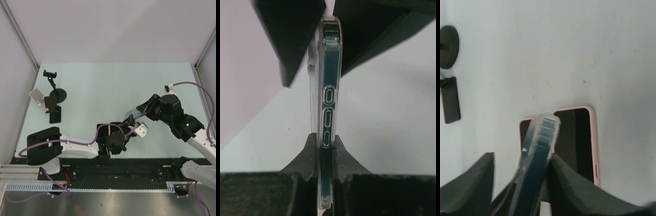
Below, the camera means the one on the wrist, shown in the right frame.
How far across, left or right, is the pink-cased phone seen at (576, 141) from the jaws?
=> right: 8.6cm
Estimate depth: the pink-cased phone seen at (576, 141).
=> 38.4cm
